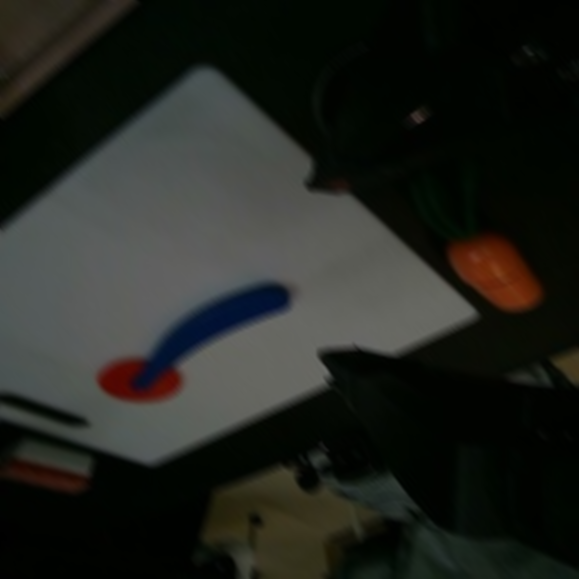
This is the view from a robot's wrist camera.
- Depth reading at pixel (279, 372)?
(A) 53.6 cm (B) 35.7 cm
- B
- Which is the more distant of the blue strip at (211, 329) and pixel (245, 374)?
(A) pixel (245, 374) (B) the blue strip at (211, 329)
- A
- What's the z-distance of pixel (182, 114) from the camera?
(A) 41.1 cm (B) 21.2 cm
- B
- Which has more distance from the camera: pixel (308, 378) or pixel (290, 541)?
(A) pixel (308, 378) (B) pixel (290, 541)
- B
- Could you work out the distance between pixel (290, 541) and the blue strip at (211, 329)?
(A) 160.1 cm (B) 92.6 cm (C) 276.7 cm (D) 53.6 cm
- C
